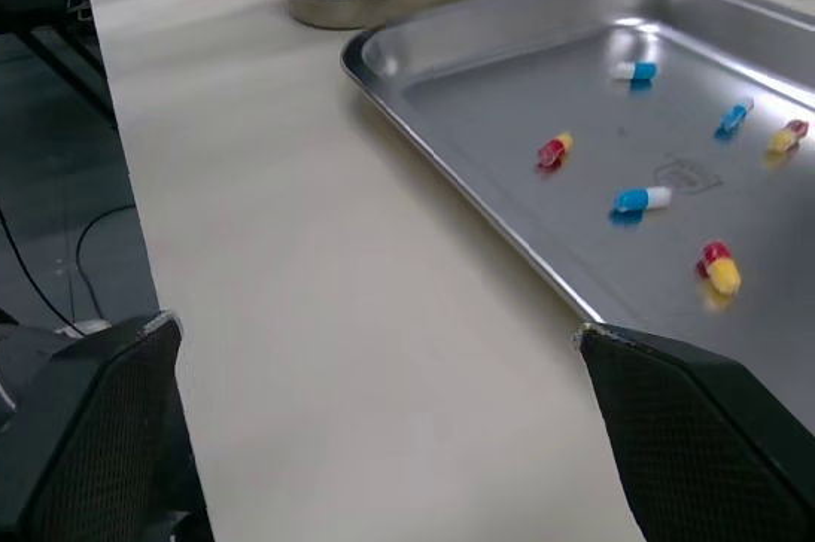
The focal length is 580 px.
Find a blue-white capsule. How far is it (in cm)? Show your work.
Pixel: (633, 200)
Endpoints: (613, 202), (671, 196)
Apparent size = √((671 − 613)² + (202 − 196)²) = 58 px
True size ≈ 2.3 cm
Depth = focal length × true size ÷ apparent size = 580 × 2.3 ÷ 58 = 23.0 cm
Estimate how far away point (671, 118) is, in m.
0.264
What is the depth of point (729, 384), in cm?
7.1
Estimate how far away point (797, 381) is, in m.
0.162
